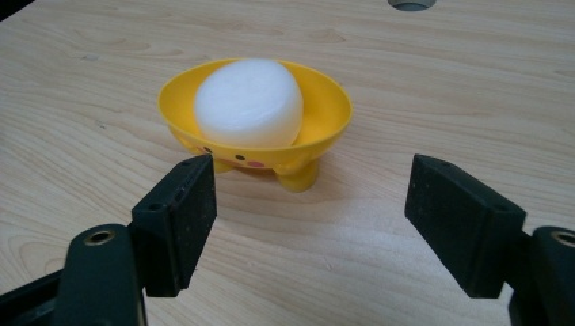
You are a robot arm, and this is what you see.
The distance between the lens and the surface at [258, 277] is 173 millimetres.
The actual distance between the surface at [441, 238] and the surface at [529, 131] is close to 179 millimetres.
Between the surface at [183, 266] and the surface at [402, 216], the one more in the foreground is the surface at [183, 266].
From the viewpoint of this photo, the surface at [441, 238] is 84 millimetres away.
In camera coordinates, the surface at [57, 196] has a depth of 230 millimetres.
